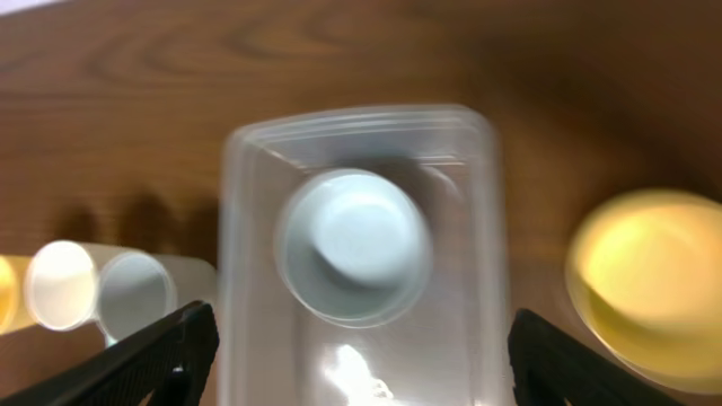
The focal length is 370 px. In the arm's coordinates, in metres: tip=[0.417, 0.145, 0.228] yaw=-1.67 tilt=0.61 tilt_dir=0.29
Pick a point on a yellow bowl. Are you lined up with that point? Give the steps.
Yellow bowl: pixel (649, 283)
Spot straight below the gripper: (424, 278)
Offset right in the image ≈ 0.170 m
Offset up in the image ≈ -0.002 m
Image right, in the arm's axes = (cos(yaw), sin(yaw)) = (cos(-1.67), sin(-1.67)) = (-0.099, -0.995)
Image up, in the arm's axes = (-sin(yaw), cos(yaw)) = (0.995, -0.099)
Move = offset right × image right + offset up × image up = 0.170 × (-0.099, -0.995) + (-0.002) × (0.995, -0.099) = (-0.019, -0.169) m
Target = tip + move = (0.417, 0.145) + (-0.019, -0.169) = (0.398, -0.024) m
Distance to move = √((-0.019)² + (-0.169)²) = 0.170 m
Lined up (within 0.02 m)? 0.170 ≥ 0.02, so no
